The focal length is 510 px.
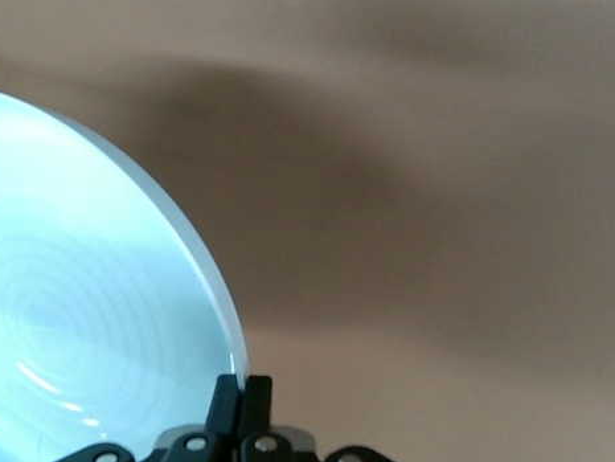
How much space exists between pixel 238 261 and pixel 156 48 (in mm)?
155

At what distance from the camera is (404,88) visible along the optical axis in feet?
0.976

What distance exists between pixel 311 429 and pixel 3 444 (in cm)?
28.7

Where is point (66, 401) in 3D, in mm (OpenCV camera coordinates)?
(-89, 63, 184)

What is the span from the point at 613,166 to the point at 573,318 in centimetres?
10.7

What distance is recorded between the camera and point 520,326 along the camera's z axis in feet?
1.171

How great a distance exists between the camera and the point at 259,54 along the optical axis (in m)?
0.303

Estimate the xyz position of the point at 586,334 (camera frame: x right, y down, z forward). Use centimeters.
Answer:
(18.6, 6.9, 35.1)

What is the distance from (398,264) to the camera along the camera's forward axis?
0.351 m

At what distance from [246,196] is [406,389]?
0.639 feet

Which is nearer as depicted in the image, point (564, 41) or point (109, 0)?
point (564, 41)

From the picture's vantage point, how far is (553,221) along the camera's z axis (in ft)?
1.046

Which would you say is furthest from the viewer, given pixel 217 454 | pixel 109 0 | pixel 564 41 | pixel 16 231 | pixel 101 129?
pixel 101 129

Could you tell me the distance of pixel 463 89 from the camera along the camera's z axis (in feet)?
0.960

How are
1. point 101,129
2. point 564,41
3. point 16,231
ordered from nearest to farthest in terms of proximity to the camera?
point 16,231, point 564,41, point 101,129

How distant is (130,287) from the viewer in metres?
0.160

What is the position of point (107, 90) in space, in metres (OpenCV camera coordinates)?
(-0.132, -0.093, 0.330)

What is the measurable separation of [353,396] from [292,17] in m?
0.286

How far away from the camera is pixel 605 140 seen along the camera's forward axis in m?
0.292

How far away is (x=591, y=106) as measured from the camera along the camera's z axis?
0.285 m

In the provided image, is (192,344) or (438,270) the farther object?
(438,270)

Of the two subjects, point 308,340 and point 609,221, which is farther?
point 308,340

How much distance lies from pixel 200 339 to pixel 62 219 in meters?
0.057
